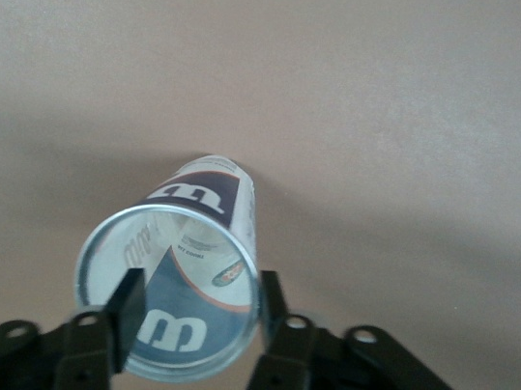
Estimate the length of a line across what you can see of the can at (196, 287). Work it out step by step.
Physical span ~ 7.0 cm
Edges: (138, 203), (241, 351)
Span in pixels = sqrt((241 - 138)**2 + (351 - 203)**2) = 180 px
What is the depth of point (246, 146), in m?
0.347
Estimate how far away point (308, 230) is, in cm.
35.5
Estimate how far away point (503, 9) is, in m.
0.328
